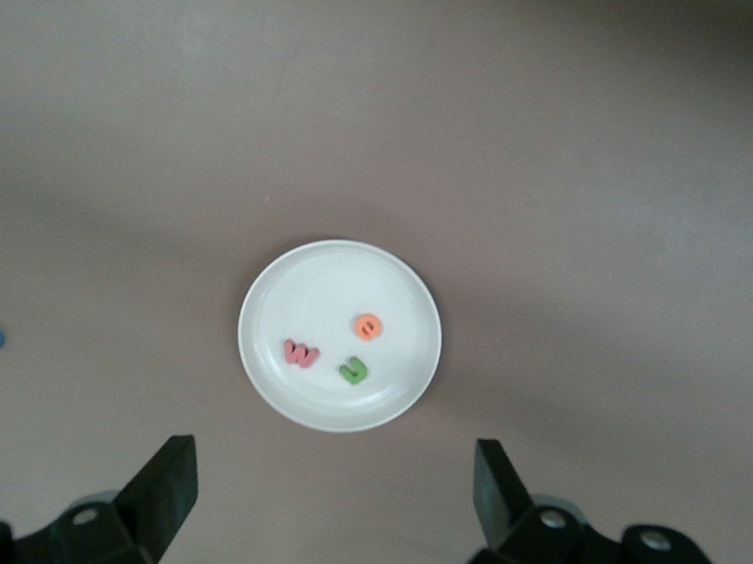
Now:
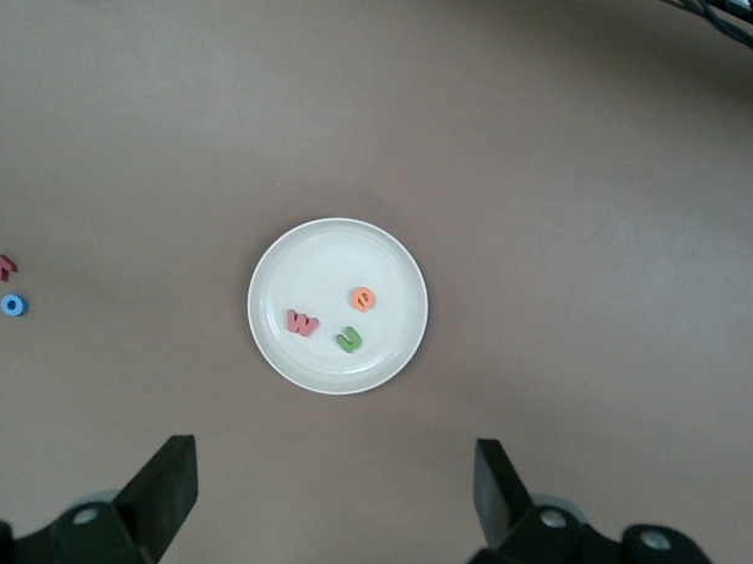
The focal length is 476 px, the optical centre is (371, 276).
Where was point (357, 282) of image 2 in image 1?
[361, 308]
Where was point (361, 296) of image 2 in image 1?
[365, 323]
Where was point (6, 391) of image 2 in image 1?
out of view
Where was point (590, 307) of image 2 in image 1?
[628, 329]
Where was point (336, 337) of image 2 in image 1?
[340, 368]
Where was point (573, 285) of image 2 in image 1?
[609, 305]
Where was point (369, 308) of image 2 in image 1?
[375, 336]
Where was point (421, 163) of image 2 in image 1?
[432, 170]
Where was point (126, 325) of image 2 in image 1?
[111, 357]
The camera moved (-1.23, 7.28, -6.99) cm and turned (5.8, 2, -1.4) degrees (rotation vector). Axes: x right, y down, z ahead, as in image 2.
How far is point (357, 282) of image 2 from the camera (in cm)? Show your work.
In image 1: (361, 308)
Lens distortion: small
Without the rotation = (361, 308) rotated by (-5.8, -2, 1.4) degrees = (343, 357)
Parallax in y = 357 − 282 = 75 px
Pixels from centre = 357 − 276 = 81 px
Depth = (focal length × move down − pixels from centre × move ahead) ÷ parallax = (476 × 7.28 − 81 × (-6.99)) ÷ 75 = (3465.28 − (-566.19)) ÷ 75 = 4031.47 ÷ 75 = 53.8 cm
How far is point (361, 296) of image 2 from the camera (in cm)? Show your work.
In image 1: (365, 323)
Lens distortion: small
Without the rotation = (365, 323) rotated by (-5.8, -2, 1.4) degrees = (346, 372)
Parallax in y = 372 − 296 = 76 px
Pixels from centre = 372 − 276 = 96 px
Depth = (focal length × move down − pixels from centre × move ahead) ÷ parallax = (476 × 7.28 − 96 × (-6.99)) ÷ 76 = (3465.28 − (-671.04)) ÷ 76 = 4136.32 ÷ 76 = 54.4 cm
